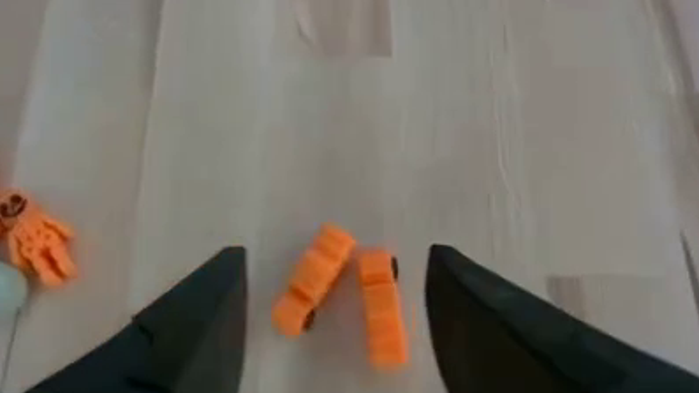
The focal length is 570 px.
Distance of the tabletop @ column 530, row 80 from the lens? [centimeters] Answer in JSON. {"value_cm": 20.8}
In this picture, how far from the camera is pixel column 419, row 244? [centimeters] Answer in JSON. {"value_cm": 18.6}
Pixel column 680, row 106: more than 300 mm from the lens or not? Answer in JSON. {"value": false}
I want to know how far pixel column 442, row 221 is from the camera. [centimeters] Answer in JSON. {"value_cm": 18.9}
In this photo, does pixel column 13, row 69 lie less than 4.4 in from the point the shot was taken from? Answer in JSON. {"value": false}
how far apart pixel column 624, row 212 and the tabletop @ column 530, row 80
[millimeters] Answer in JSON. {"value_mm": 54}
